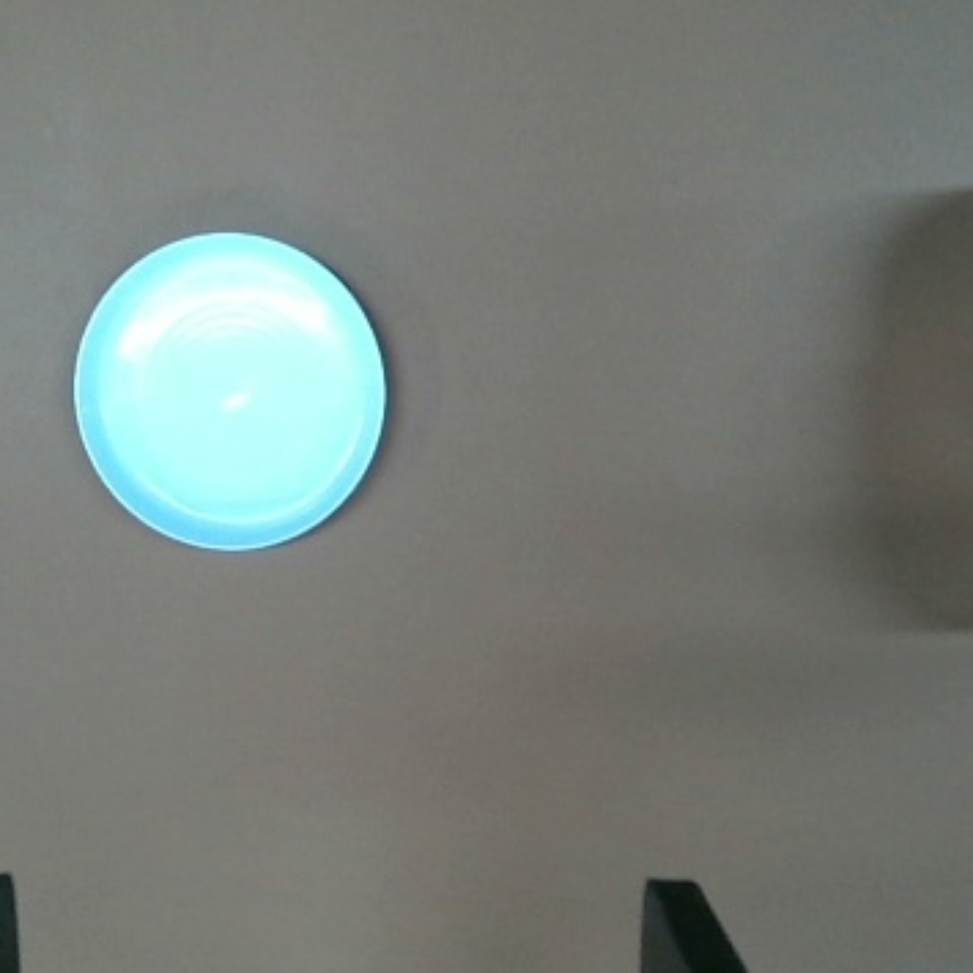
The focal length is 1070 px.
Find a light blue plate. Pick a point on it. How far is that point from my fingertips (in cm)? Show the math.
Where the fingertips would meet: pixel (328, 939), depth ≈ 16.4 cm
Light blue plate: pixel (231, 376), depth ≈ 63.6 cm
Forward = object depth - fingertip depth = 63.6 - 16.4 = 47.2 cm
Right of the fingertips ≈ -8.8 cm
Down from the fingertips ≈ -15.9 cm
Distance = √(forward² + right² + down²) = √(47.2² + (-8.8)² + (-15.9)²) = 50.6 cm
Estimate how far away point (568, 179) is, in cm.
61.3
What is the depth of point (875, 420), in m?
0.622
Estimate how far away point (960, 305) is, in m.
0.609
